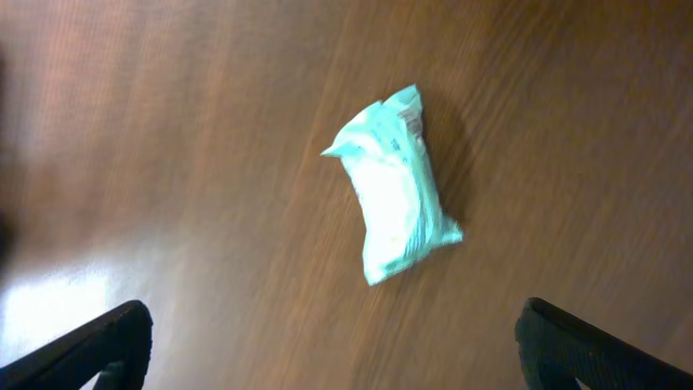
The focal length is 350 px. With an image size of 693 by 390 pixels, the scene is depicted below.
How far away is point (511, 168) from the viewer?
27.8 centimetres

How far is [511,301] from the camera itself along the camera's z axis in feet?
1.01

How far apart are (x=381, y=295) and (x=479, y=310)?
0.09 metres

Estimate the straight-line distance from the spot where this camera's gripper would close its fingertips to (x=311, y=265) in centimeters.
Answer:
19.4

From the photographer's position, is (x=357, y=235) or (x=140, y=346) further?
(x=357, y=235)

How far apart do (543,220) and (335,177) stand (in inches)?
6.94

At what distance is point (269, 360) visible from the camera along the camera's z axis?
1.000 ft

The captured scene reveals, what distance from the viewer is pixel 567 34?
25.6cm

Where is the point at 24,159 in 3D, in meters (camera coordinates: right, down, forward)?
(-0.234, -0.026, 0.252)

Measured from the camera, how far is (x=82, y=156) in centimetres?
25.5

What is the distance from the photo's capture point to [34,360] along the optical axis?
2.44 inches

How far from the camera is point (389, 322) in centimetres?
30.3

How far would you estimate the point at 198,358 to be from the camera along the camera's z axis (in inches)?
11.81

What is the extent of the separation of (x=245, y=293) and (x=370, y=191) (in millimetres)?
136

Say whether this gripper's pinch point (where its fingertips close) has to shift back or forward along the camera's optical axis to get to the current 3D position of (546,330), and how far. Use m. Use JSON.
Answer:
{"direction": "back", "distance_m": 0.019}

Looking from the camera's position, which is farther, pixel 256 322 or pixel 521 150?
pixel 256 322

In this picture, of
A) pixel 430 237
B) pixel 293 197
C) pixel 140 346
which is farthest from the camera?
pixel 293 197

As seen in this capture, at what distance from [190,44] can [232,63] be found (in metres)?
0.03

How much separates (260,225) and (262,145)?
63 mm

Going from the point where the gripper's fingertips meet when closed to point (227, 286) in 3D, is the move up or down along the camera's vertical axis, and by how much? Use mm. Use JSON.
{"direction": "down", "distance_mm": 40}

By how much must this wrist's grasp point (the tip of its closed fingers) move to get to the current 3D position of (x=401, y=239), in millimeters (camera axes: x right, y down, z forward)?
(37, -4, 143)

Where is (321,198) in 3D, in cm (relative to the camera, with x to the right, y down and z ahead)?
(-2.0, 0.2, 27.4)

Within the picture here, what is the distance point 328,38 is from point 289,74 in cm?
3.7

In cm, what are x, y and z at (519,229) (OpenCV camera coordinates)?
(14.3, 2.8, 29.1)

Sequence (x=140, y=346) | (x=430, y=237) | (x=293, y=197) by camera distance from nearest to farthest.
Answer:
(x=140, y=346) < (x=430, y=237) < (x=293, y=197)

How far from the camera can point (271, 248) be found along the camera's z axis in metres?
0.28

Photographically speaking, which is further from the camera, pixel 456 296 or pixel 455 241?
pixel 456 296
